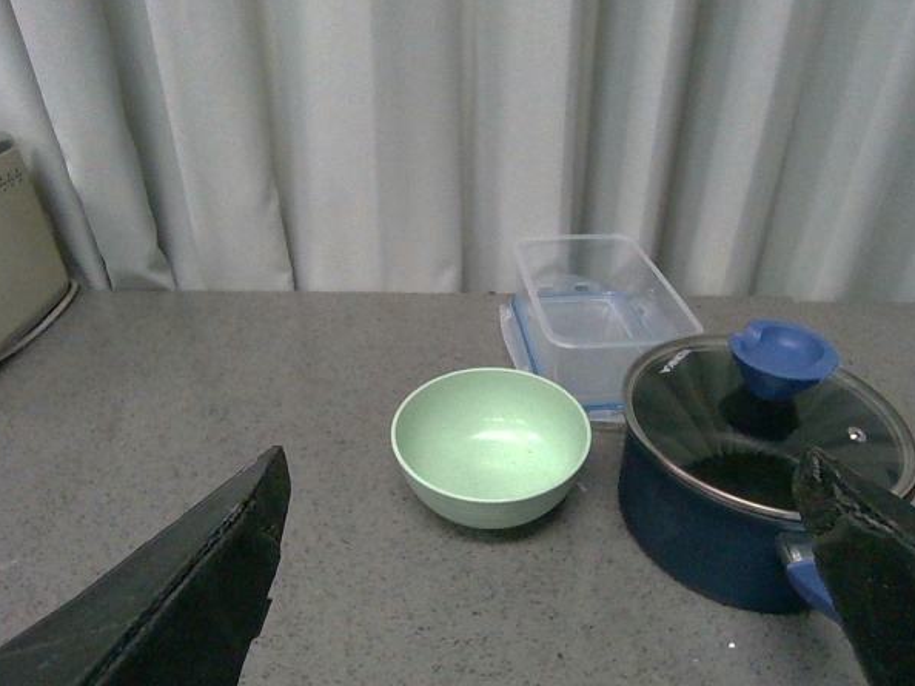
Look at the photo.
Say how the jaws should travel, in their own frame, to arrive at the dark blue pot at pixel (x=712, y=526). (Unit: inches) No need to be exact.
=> Right: 5 inches, down: 8 inches and forward: 6 inches.
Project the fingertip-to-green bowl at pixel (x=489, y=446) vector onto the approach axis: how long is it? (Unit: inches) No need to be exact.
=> About 11 inches.
